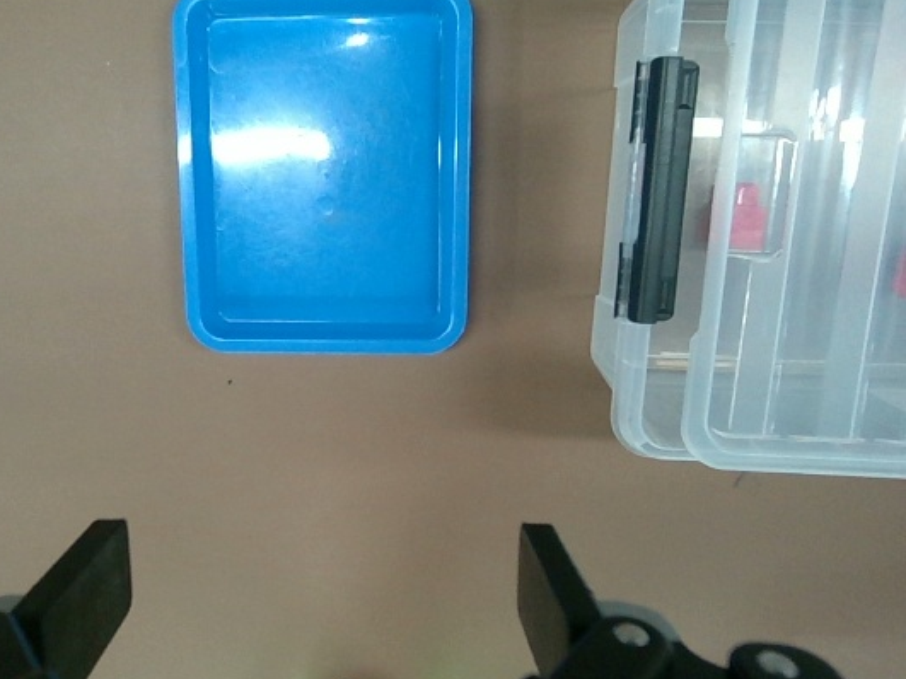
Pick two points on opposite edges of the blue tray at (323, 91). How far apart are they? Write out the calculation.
Actual size ≈ 26.1 cm
Edges: (180, 165), (468, 165)
Size in pixels = 468 - 180 = 288 px
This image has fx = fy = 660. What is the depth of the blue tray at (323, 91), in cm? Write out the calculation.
Depth = focal length * actual size / size in pixels = 660 * 26.1 / 288 = 59.8 cm
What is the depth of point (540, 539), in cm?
13.9
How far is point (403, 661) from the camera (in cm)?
71.4
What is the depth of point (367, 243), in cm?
63.2
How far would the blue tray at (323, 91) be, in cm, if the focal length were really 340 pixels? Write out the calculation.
Depth = focal length * actual size / size in pixels = 340 * 26.1 / 288 = 30.8 cm
